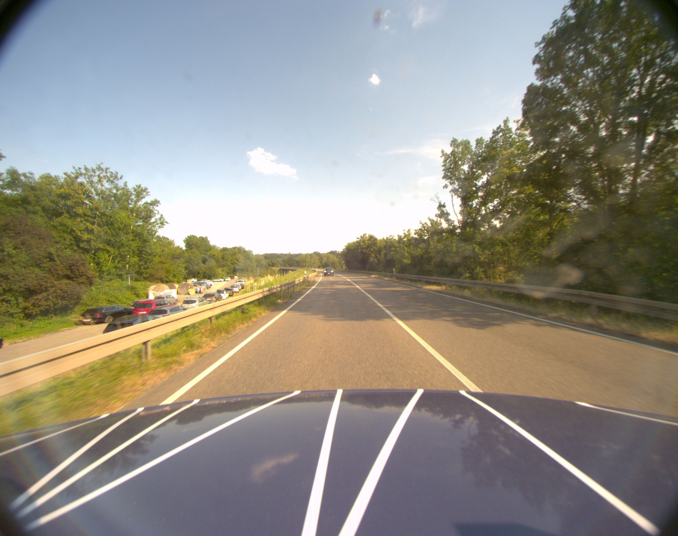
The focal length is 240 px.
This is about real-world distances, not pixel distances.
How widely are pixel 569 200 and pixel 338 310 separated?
9670 millimetres

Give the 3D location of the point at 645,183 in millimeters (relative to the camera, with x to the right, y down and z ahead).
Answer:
(9860, -2808, 7695)

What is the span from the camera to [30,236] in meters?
19.9

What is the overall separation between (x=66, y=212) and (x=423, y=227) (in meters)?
45.5

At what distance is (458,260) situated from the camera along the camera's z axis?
56.0 ft

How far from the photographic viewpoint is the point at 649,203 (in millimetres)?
6445

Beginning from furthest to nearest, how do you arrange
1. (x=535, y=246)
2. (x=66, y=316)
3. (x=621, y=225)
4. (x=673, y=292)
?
(x=66, y=316) → (x=535, y=246) → (x=621, y=225) → (x=673, y=292)

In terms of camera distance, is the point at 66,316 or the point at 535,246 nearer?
the point at 535,246

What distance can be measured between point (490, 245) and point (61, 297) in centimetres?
3328

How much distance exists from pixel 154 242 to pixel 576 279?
5523cm

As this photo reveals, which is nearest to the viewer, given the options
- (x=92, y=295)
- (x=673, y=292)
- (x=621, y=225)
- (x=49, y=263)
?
(x=673, y=292)

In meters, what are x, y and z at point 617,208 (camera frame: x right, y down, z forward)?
(8.37, -1.86, 7.18)

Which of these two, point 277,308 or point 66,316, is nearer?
point 277,308

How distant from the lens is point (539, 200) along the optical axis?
1086 centimetres

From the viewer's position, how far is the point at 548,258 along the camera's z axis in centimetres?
1084

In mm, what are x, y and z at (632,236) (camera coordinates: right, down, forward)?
(8804, -1036, 7170)

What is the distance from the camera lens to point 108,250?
34.7 meters

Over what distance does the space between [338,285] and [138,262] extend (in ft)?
129

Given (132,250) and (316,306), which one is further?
(132,250)

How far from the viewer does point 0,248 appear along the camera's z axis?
701 inches

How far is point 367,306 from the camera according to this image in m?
9.97

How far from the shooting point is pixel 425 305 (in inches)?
379

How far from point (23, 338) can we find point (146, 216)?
105ft
